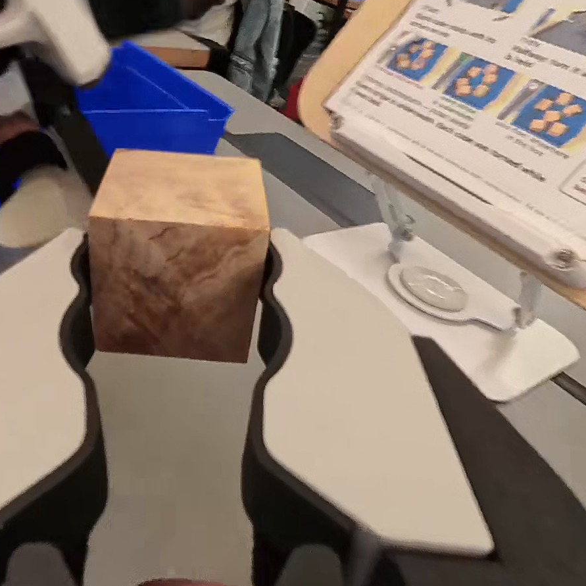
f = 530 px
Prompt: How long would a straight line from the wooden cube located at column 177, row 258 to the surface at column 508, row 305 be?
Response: approx 19.8 inches

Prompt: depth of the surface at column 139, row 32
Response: Maybe 10.5 inches.

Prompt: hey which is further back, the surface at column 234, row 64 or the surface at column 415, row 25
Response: the surface at column 234, row 64

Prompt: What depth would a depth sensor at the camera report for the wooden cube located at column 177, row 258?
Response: The wooden cube located at column 177, row 258 sits about 4.4 inches away.

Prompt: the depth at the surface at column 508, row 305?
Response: It's roughly 22.1 inches from the lens.

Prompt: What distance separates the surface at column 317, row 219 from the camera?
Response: It's roughly 23.6 inches from the lens.

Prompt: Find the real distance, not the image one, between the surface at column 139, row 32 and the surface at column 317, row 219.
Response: It's about 13.9 inches.

